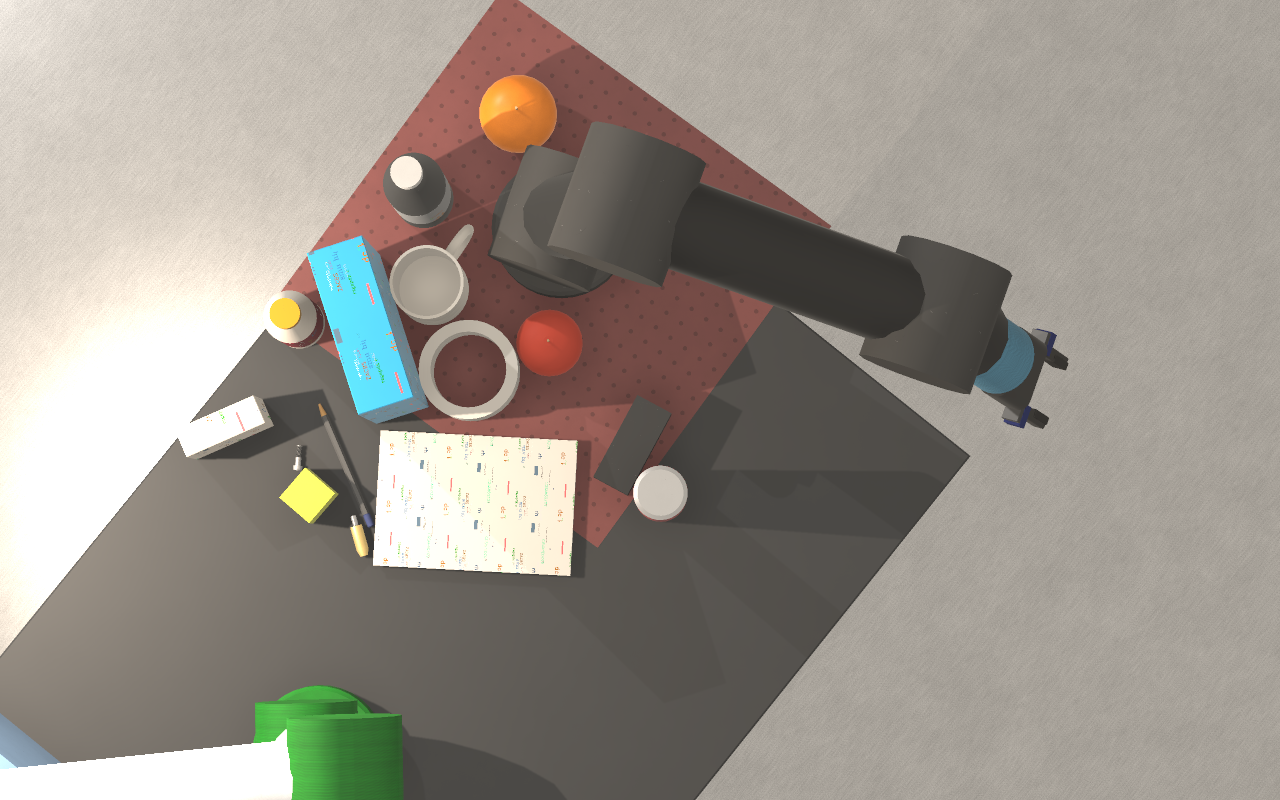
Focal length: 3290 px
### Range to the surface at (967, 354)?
2.9 metres

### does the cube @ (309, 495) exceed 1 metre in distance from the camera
yes

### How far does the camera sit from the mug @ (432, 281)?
3.3 metres

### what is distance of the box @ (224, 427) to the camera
3.3 metres

